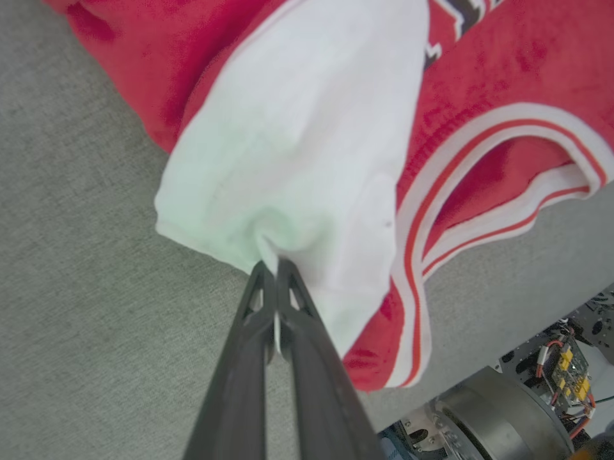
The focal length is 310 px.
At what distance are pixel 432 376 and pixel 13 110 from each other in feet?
0.873

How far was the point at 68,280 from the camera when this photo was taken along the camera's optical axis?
13.1 centimetres

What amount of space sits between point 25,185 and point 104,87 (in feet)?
0.163

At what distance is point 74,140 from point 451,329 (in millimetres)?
232

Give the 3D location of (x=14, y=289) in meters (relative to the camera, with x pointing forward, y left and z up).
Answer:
(0.124, 0.129, -0.026)

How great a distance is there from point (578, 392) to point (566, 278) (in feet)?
1.767

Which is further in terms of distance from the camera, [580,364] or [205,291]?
[580,364]

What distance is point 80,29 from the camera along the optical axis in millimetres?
95

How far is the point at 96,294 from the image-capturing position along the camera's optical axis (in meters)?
0.137

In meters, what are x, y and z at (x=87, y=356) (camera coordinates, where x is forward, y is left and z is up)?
(0.143, 0.107, -0.062)

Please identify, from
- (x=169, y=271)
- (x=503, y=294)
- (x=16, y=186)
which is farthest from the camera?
(x=503, y=294)

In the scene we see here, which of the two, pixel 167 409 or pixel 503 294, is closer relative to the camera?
pixel 167 409

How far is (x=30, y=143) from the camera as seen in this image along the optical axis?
0.346 ft

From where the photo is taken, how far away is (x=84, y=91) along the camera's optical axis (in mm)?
106

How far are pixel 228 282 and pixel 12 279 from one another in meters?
0.094

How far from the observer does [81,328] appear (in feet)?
0.457

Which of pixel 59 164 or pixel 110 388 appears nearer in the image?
pixel 59 164

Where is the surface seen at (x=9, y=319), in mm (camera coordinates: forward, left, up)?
(127, 135, -41)

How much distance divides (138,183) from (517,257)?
22.6 centimetres

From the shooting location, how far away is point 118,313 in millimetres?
143

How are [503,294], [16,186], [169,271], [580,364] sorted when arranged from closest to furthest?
1. [16,186]
2. [169,271]
3. [503,294]
4. [580,364]

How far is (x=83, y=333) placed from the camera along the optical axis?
0.140 m

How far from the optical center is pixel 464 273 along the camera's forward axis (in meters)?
0.201
